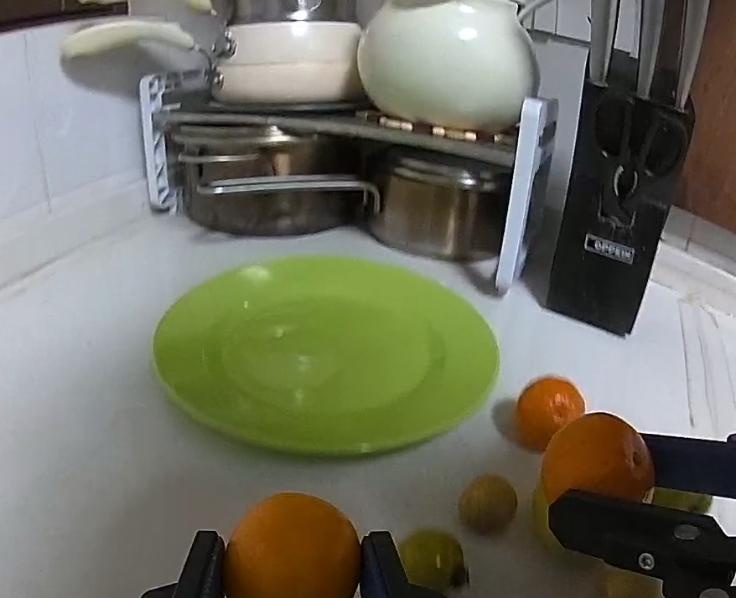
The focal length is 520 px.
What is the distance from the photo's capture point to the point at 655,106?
12.21 inches

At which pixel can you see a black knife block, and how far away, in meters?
(621, 215), 0.378 meters

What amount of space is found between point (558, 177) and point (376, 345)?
14.04 inches

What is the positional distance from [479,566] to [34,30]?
55.7 centimetres

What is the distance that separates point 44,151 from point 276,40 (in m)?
0.249

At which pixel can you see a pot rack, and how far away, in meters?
[532,181], 0.394 meters

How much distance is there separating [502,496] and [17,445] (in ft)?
0.865

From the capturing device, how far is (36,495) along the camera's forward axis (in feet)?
0.682

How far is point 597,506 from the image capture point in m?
0.126

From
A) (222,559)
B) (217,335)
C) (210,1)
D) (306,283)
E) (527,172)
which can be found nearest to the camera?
(222,559)

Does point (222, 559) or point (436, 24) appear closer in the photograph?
point (222, 559)

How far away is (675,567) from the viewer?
9.4 cm

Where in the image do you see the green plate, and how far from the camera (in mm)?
(328, 358), 327 mm

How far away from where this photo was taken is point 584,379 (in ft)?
1.128

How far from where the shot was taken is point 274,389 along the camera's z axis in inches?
11.55

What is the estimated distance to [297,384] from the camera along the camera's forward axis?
29.9 centimetres

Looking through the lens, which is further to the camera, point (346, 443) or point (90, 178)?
point (90, 178)

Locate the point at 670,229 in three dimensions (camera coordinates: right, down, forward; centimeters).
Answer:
(34.9, -9.8, 52.1)

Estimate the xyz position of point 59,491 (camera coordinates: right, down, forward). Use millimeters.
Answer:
(-155, 92, 212)

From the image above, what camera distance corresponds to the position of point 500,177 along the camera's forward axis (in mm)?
450
